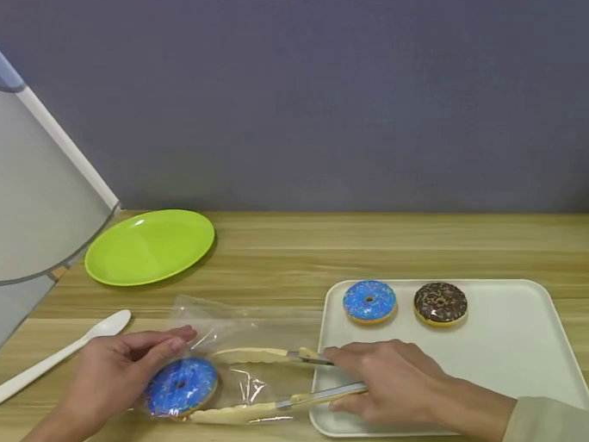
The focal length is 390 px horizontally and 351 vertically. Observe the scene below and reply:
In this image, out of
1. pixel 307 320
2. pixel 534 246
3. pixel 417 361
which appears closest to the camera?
pixel 417 361

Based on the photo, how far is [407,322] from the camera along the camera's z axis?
0.482m

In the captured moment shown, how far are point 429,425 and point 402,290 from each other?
229 mm

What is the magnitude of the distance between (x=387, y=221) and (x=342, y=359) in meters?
0.339

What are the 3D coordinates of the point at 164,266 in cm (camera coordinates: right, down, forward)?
(-17.4, 7.2, 61.1)

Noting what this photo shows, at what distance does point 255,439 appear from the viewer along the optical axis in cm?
41.0

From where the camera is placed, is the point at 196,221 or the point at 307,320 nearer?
the point at 307,320

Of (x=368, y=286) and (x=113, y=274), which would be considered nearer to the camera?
(x=368, y=286)

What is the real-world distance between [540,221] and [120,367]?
62.1 cm

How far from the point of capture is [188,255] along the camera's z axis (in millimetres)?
618

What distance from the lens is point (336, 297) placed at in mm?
526

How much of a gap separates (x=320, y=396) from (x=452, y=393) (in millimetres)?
141

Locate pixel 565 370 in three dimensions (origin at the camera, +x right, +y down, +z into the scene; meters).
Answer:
(0.303, 0.190, 0.375)

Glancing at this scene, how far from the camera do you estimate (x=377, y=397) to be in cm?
34.1

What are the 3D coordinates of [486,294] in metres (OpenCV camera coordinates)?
(0.255, 0.110, 0.478)

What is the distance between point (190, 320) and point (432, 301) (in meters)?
0.297

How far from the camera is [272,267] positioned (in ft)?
1.968

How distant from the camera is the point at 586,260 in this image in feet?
1.657

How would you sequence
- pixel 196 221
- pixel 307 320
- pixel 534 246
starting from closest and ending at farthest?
pixel 307 320
pixel 534 246
pixel 196 221

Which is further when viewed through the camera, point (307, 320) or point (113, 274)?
point (113, 274)

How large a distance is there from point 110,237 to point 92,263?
4.4cm

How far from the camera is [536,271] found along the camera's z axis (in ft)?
1.664

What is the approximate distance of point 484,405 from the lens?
0.298 m
